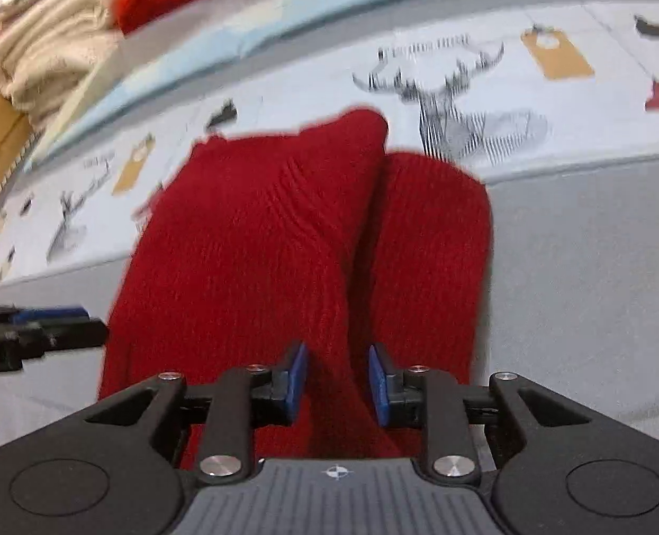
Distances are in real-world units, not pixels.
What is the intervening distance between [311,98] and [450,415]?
47.3 centimetres

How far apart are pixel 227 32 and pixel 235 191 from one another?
0.613 meters

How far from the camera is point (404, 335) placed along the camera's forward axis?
0.730ft

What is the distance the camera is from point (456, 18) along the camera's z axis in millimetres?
463

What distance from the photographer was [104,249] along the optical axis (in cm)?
49.0

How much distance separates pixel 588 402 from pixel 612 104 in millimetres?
290

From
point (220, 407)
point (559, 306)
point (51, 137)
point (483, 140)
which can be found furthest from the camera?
point (51, 137)

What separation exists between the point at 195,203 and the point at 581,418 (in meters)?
0.291

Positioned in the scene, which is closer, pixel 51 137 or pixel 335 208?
pixel 335 208

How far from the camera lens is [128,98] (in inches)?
29.12

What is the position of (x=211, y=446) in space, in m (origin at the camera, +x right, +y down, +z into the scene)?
(-0.021, 0.032, 0.063)

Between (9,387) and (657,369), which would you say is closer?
(657,369)

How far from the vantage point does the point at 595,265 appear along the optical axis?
237 mm

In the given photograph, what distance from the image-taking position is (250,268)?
9.31 inches

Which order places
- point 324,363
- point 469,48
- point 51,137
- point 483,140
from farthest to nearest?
1. point 51,137
2. point 469,48
3. point 483,140
4. point 324,363

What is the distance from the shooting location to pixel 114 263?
461mm

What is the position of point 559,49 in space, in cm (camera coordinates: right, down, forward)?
(27.1, -25.6, 35.8)

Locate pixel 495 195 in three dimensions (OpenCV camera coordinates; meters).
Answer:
(0.135, -0.058, 0.300)

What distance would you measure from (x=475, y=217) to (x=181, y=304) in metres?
0.213

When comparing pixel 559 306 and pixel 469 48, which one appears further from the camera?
pixel 469 48

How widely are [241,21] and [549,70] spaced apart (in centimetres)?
63.3

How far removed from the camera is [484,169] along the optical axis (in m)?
0.318

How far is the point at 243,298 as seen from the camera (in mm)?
228
